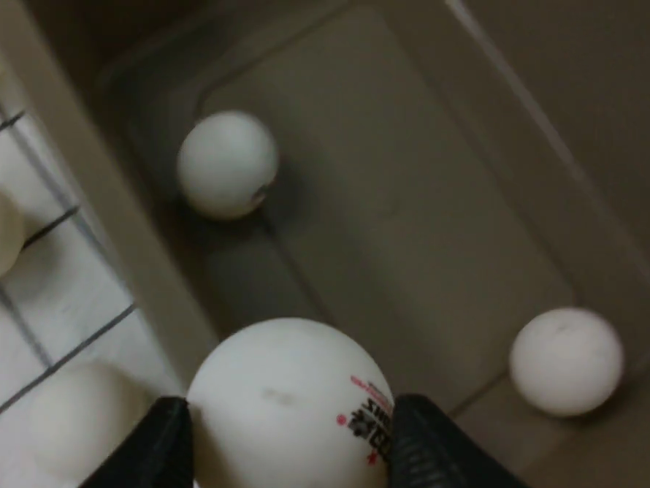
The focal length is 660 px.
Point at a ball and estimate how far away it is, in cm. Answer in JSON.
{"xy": [567, 355], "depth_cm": 24.6}
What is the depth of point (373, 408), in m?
0.114
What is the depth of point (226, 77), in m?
0.287
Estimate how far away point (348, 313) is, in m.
0.272
